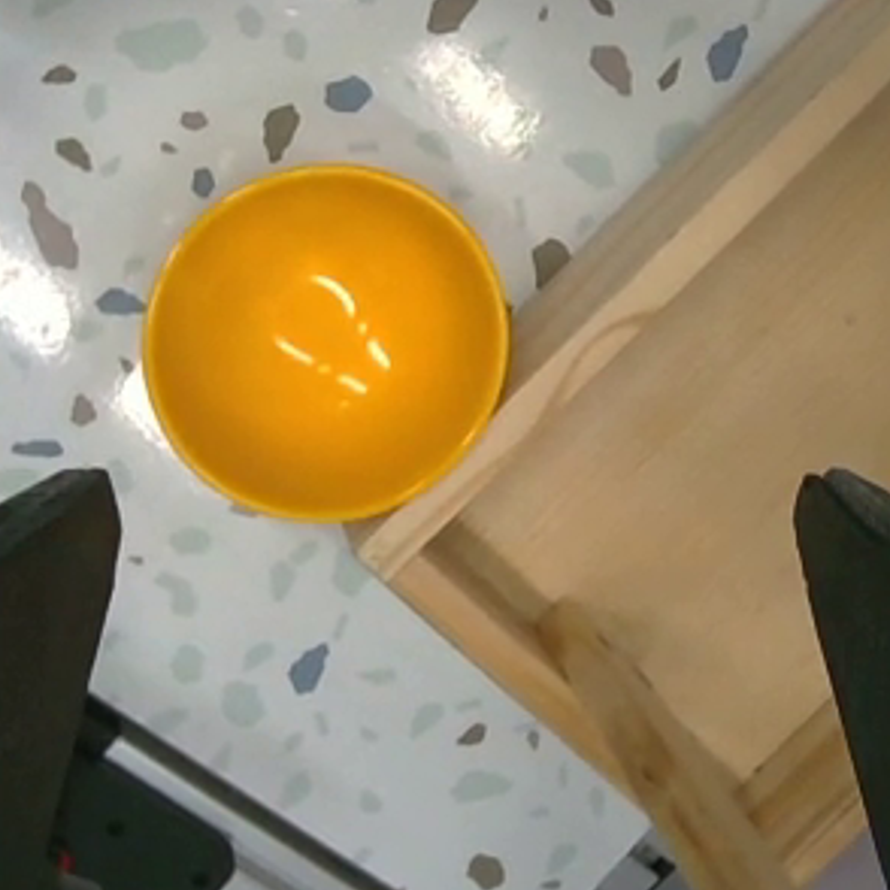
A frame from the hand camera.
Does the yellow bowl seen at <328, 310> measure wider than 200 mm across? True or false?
false

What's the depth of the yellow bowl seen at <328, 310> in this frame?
around 0.394 m

